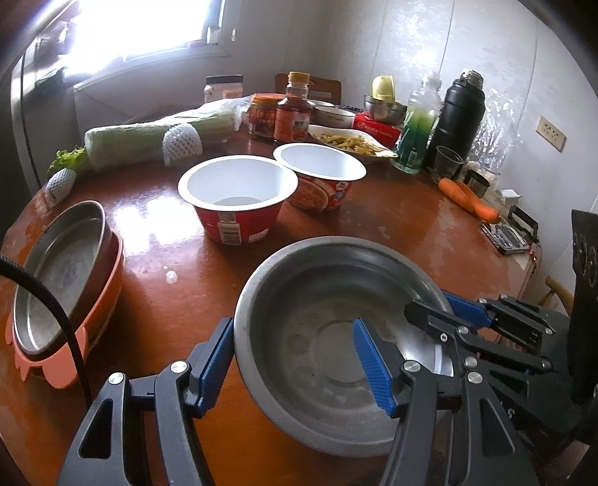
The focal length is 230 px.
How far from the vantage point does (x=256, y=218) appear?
0.584ft

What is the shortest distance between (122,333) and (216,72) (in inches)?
54.98

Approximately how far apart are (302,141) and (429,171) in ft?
0.985

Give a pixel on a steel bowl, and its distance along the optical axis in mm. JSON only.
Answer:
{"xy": [329, 337], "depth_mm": 155}

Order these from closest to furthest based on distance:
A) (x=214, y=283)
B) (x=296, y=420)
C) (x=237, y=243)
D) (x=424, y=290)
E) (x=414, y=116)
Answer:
1. (x=296, y=420)
2. (x=424, y=290)
3. (x=214, y=283)
4. (x=237, y=243)
5. (x=414, y=116)

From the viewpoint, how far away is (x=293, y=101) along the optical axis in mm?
321

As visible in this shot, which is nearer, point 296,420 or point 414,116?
point 296,420

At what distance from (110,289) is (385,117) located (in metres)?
0.572

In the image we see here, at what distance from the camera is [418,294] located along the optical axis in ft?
0.504

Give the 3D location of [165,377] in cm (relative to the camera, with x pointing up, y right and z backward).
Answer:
(-4.3, -4.8, -6.6)

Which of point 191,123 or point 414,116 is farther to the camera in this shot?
point 414,116

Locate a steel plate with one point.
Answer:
(60, 277)

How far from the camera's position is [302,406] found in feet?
0.376

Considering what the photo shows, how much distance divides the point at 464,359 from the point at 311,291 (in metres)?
0.111

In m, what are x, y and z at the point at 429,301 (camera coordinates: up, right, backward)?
(-0.029, 0.097, -0.145)

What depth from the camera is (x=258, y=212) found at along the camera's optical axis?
17.2cm

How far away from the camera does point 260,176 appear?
23.4 centimetres

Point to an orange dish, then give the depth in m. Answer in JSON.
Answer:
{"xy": [108, 299], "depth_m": 0.103}

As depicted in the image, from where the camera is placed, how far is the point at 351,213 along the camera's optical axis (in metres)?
0.273

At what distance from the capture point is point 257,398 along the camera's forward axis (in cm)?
8.9
